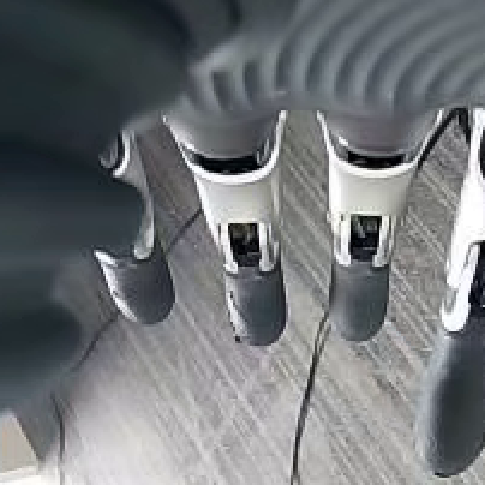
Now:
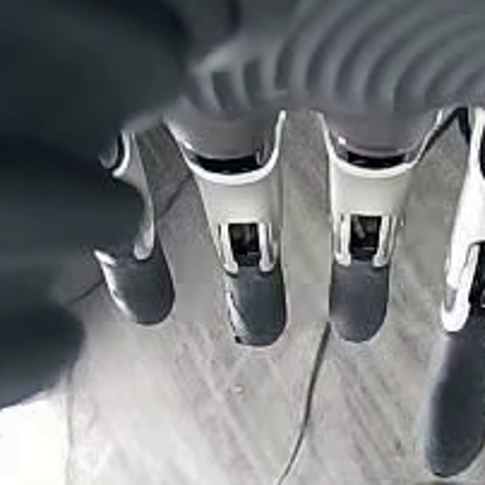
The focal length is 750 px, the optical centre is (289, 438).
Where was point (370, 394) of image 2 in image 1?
[355, 444]
